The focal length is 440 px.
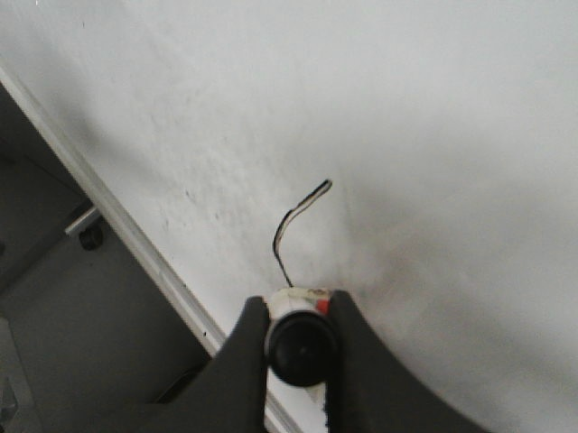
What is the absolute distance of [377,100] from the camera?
0.544 feet

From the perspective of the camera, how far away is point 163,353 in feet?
4.01

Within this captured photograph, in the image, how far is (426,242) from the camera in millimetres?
170

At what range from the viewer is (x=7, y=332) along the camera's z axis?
47.6cm

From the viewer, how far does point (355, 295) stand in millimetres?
200

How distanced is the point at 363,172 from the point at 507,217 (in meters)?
0.06

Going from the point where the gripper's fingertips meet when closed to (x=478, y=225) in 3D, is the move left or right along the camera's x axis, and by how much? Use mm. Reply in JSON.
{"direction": "right", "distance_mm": 64}

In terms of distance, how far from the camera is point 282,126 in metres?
0.20

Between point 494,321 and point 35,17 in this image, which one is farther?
point 35,17

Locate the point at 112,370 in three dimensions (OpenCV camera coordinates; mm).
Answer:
(-499, 452, 1234)

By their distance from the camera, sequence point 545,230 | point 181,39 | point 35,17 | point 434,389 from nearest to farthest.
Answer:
1. point 545,230
2. point 434,389
3. point 181,39
4. point 35,17

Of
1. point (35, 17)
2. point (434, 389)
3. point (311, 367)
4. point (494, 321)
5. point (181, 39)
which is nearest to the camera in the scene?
point (311, 367)

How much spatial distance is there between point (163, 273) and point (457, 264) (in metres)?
0.20

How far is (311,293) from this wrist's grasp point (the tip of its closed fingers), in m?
0.01

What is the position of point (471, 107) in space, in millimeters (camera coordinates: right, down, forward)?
(59, -33, 146)

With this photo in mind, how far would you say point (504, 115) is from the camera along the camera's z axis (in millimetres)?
141

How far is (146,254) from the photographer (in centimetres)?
30.0

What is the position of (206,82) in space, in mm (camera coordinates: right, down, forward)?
(-43, -62, 221)

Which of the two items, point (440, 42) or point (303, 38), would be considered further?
point (303, 38)

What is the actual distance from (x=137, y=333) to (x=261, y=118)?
3.898 ft

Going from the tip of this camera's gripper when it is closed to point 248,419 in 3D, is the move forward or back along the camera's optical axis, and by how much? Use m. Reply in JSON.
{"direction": "back", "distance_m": 0.045}

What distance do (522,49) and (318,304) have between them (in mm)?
98

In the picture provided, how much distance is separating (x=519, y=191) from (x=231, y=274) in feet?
0.52

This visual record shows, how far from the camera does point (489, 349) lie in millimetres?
168

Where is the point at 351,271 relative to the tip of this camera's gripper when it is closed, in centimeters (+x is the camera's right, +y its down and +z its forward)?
(2.6, -0.3, 8.0)

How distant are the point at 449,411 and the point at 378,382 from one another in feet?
0.04
